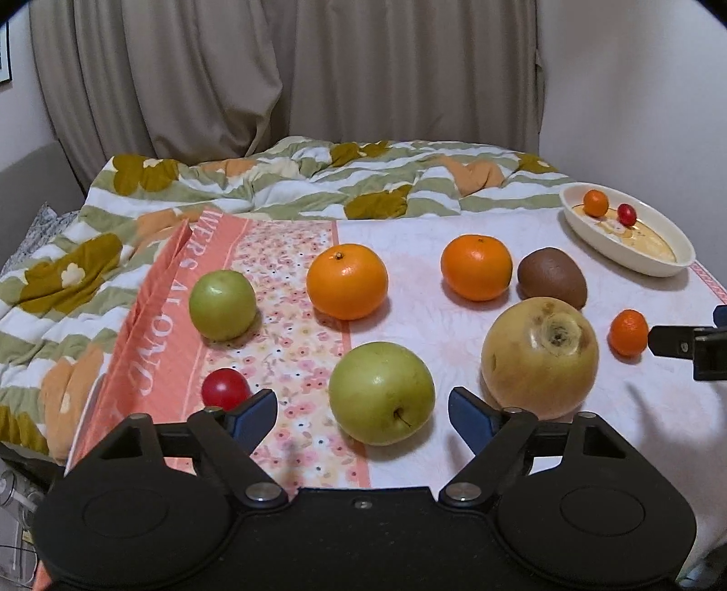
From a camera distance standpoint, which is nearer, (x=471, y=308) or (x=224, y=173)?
(x=471, y=308)

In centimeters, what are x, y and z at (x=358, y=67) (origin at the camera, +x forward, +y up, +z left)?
(108.8, 99.4, 2.5)

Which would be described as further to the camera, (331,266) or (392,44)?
(392,44)

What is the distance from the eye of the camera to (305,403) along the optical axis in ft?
0.659

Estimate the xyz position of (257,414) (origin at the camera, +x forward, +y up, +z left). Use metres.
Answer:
(0.123, -0.038, 0.041)

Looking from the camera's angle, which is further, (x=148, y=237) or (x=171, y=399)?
(x=148, y=237)

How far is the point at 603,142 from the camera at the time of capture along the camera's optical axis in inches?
33.14

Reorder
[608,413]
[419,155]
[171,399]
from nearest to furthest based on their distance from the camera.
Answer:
[608,413] < [171,399] < [419,155]

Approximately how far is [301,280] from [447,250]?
0.126 metres

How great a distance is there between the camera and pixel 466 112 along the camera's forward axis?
4.157 feet

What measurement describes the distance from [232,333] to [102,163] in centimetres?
150.2

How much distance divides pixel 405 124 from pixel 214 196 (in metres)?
0.888

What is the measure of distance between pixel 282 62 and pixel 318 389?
4.333ft

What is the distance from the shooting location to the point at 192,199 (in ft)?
2.684

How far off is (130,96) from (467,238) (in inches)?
57.68

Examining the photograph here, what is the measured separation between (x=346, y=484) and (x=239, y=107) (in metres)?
1.301

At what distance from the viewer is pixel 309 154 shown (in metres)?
1.024

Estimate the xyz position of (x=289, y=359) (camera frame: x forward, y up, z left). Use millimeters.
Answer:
(226, -29, 51)

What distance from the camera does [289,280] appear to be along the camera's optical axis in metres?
0.291

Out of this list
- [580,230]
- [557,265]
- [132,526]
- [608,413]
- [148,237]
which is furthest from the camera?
[148,237]

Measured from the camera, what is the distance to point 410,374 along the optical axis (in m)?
0.160

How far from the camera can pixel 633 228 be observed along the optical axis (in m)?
0.342

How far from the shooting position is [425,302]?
0.860 feet
